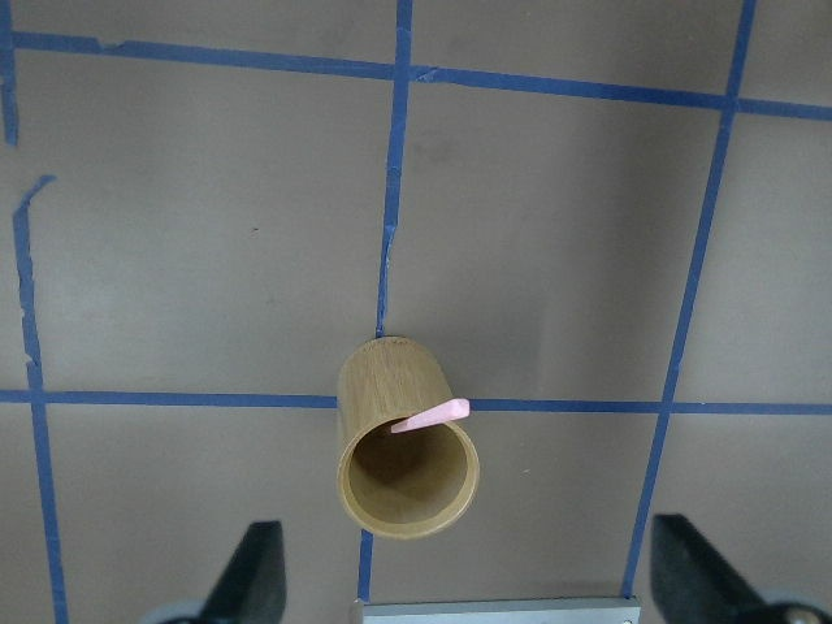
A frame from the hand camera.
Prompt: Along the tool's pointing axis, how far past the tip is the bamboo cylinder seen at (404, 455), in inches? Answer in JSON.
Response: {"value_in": 10.4}

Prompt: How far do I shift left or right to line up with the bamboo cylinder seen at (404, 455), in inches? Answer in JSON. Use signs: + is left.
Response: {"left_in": 0.9}

